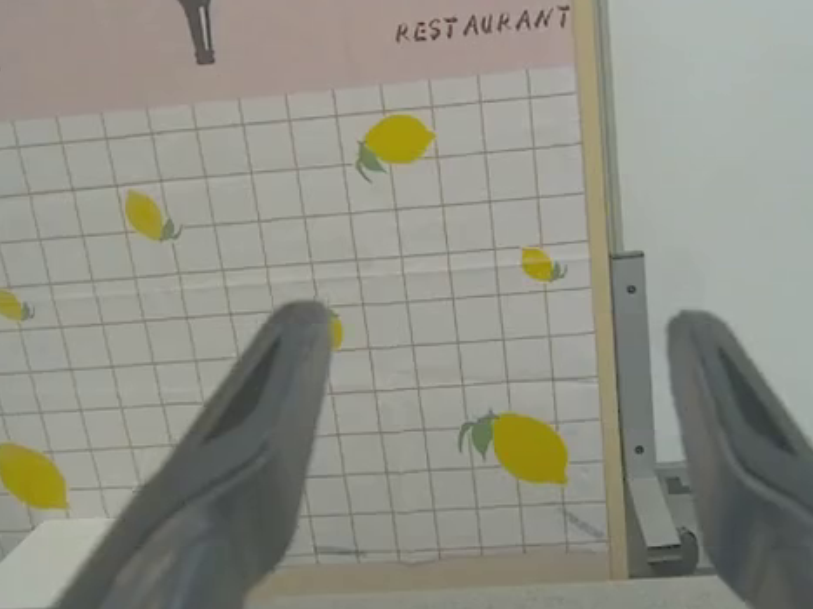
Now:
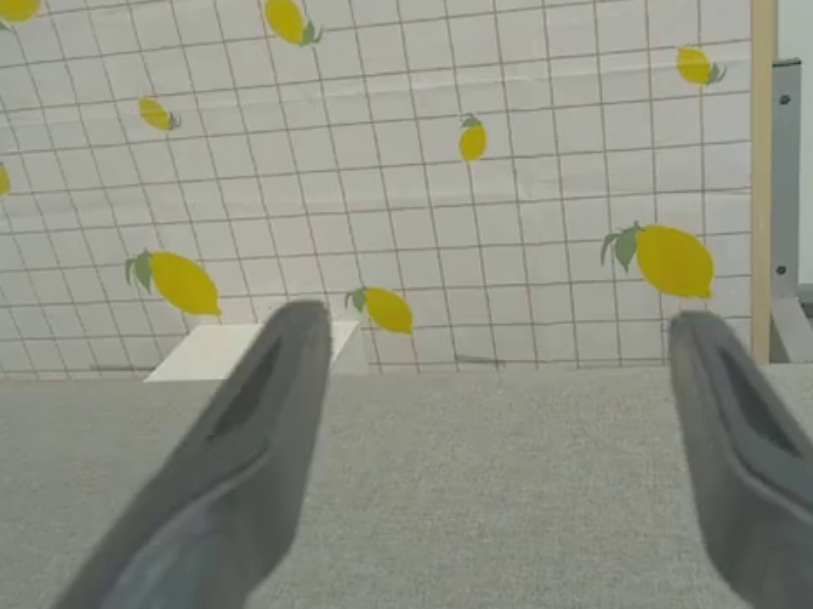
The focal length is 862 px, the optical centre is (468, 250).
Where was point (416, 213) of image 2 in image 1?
hidden
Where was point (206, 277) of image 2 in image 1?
[54, 469]
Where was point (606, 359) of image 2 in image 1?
[468, 548]
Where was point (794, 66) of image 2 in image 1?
[637, 258]
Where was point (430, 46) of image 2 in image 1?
[288, 243]
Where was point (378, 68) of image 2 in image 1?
[237, 263]
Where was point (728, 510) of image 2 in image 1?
on the gripper
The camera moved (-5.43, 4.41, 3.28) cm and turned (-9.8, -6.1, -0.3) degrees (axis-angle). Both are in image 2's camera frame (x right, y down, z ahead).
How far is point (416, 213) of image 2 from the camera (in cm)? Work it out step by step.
Same point in image 1: hidden, so can't triangulate
Estimated depth ~ 94.8 cm
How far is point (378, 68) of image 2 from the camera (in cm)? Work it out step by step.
Same point in image 1: (237, 263)
Lens distortion: small
Without the rotation = (237, 263) rotated by (9.8, 6.1, 0.3) degrees = (331, 115)
Parallax in x = 331 - 378 = -47 px
Pixels from centre = 331 - 468 = -137 px
Depth = (focal length * move right - pixels from centre * move ahead) / parallax = (862 * (-5.43) - (-137) * 3.28) / (-47) = (-4680.66 - (-449.36)) / (-47) = -4231.3 / (-47) = 90.0 cm
